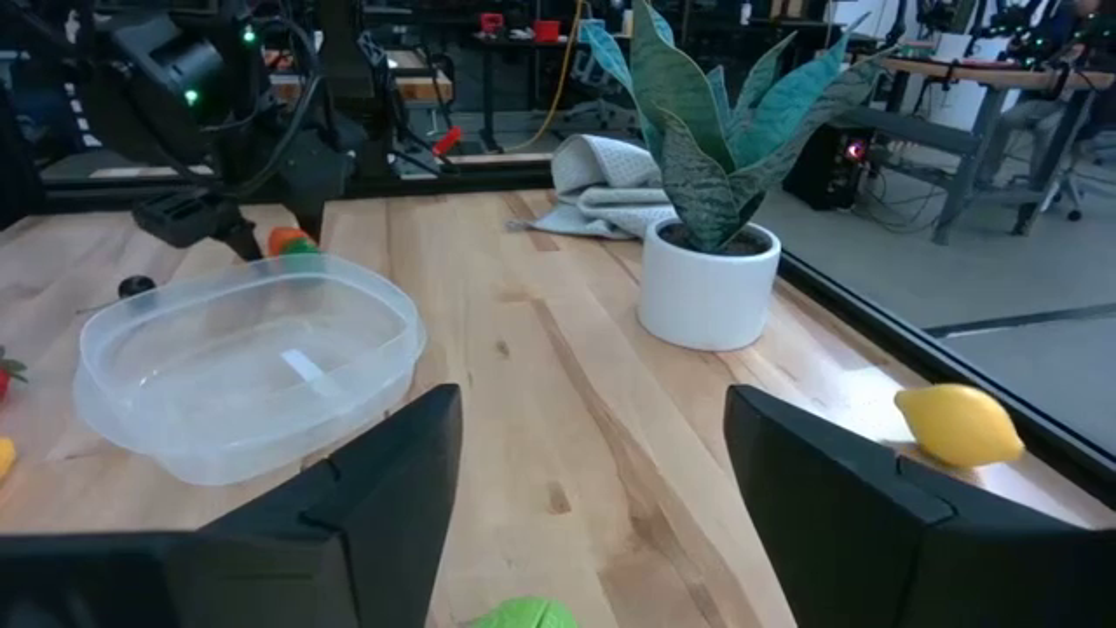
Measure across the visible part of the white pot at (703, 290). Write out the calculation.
Real size ≈ 9.3 cm
Opposite edges: (643, 279), (771, 290)
Size in the image = √((771 − 643)² + (290 − 279)²) = 128 px
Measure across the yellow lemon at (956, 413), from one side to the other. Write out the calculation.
Real size ≈ 4.6 cm
Opposite edges: (952, 384), (966, 467)
Size in the image = √((966 − 952)² + (467 − 384)²) = 84 px
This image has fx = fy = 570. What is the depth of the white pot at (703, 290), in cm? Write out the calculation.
Depth = focal length × real size / size in the image = 570 × 9.3 / 128 = 41.4 cm
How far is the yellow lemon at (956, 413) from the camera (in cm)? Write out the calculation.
Depth = focal length × real size / size in the image = 570 × 4.6 / 84 = 31.2 cm
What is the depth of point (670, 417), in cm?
35.0
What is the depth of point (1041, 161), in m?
2.90
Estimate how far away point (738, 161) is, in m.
0.38
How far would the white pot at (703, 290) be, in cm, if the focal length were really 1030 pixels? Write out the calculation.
Depth = focal length × real size / size in the image = 1030 × 9.3 / 128 = 74.8 cm
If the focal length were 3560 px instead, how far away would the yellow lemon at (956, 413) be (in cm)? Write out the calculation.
Depth = focal length × real size / size in the image = 3560 × 4.6 / 84 = 195.0 cm
